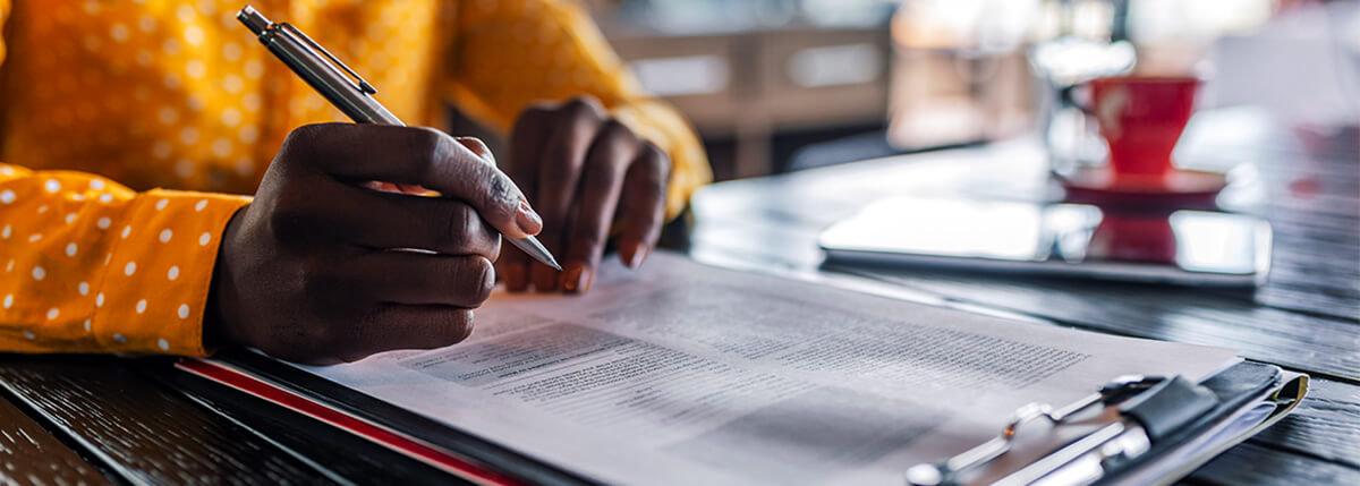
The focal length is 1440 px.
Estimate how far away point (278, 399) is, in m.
0.496
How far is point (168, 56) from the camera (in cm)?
87.9
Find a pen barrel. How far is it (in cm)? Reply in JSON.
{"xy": [326, 79], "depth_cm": 50.2}
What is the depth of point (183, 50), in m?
0.888
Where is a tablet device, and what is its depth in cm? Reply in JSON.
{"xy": [1055, 241], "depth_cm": 77.1}
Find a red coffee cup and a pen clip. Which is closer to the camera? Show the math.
Red coffee cup: at (1141, 121), depth ≈ 90.5 cm
Pen clip: at (331, 57), depth ≈ 51.2 cm
Compare the depths: 51.2 < 90.5
Answer: pen clip
